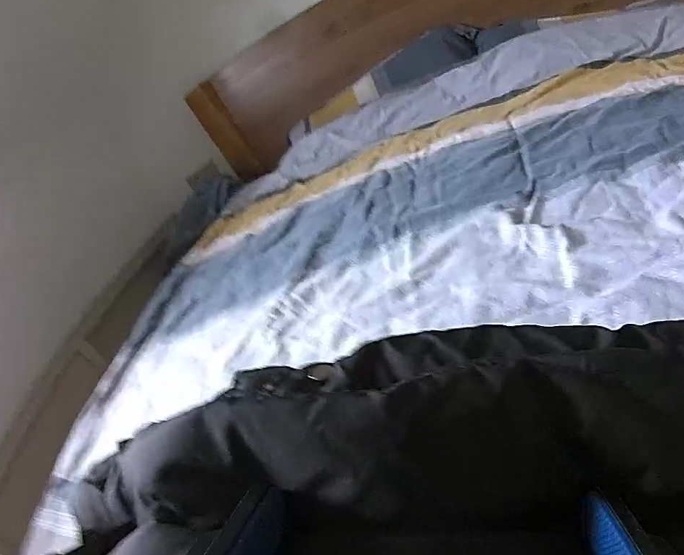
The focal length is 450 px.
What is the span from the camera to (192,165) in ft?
6.049

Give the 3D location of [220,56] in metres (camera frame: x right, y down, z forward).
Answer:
(-0.499, -0.868, 1.551)

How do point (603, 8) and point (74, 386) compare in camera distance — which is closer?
point (603, 8)

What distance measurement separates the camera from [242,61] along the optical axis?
5.004 feet

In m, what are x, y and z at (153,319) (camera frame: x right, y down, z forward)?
(-0.467, 0.081, 1.031)

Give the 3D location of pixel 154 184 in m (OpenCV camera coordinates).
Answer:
(-0.881, -0.461, 1.933)

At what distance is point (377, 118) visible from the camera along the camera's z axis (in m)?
1.212

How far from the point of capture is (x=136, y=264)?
1.771m

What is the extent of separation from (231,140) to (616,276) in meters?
1.606

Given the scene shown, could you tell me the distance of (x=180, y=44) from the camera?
1555 mm

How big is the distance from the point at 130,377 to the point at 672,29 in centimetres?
149.4

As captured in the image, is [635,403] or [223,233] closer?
[635,403]

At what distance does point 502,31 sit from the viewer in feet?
3.886

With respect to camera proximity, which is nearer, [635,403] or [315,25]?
[635,403]

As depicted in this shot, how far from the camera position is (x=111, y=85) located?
5.587ft

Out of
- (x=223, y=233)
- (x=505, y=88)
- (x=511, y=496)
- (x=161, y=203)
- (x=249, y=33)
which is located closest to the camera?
(x=511, y=496)

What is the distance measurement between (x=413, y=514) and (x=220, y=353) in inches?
23.30

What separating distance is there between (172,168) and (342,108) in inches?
34.39

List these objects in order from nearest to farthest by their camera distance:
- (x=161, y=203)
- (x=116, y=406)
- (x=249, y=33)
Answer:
(x=116, y=406) → (x=249, y=33) → (x=161, y=203)

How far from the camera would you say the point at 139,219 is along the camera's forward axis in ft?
6.036

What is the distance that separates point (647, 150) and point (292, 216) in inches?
28.87

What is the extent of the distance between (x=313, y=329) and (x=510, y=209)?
11.12 inches

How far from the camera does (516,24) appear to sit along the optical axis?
1170 millimetres
